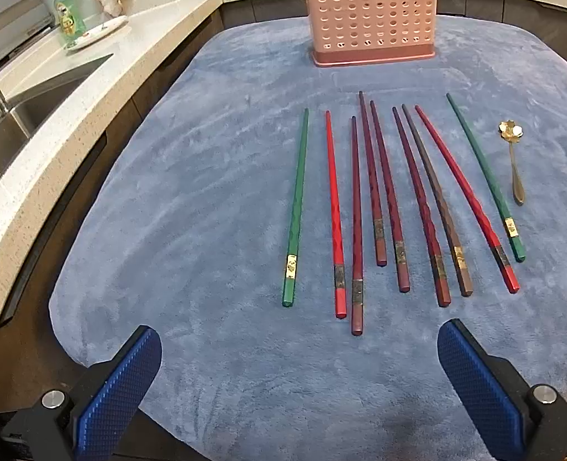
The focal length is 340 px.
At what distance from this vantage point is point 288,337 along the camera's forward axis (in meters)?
0.222

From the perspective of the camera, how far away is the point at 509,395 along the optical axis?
6.4 cm

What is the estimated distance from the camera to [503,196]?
10.22 inches

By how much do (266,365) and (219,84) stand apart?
40.1 cm

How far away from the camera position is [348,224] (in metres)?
0.271

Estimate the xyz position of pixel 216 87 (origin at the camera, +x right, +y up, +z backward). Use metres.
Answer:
(-0.099, 0.207, -0.458)

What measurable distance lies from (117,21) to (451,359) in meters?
1.038

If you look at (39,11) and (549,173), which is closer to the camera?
(549,173)

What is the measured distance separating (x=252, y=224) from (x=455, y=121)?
0.817ft

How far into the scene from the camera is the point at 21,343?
0.274 m

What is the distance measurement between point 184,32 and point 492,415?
0.755 meters

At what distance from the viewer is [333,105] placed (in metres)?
0.377

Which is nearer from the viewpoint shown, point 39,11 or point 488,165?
point 488,165

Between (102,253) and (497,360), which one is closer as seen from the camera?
(497,360)

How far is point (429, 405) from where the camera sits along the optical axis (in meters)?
0.176

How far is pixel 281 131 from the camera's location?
0.359m

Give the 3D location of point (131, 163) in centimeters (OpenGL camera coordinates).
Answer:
(-18.3, 8.0, -37.6)
